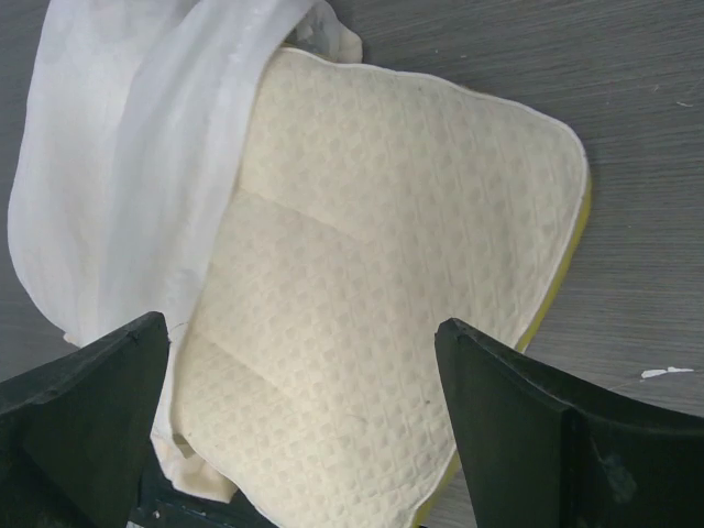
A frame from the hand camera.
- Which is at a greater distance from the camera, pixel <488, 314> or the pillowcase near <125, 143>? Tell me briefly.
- The pillowcase near <125, 143> is the more distant one.
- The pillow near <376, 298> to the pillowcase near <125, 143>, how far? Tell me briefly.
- approx 9.5 in
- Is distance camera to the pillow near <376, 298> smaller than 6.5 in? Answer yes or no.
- No.
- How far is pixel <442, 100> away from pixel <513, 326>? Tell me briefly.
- About 5.3 in.
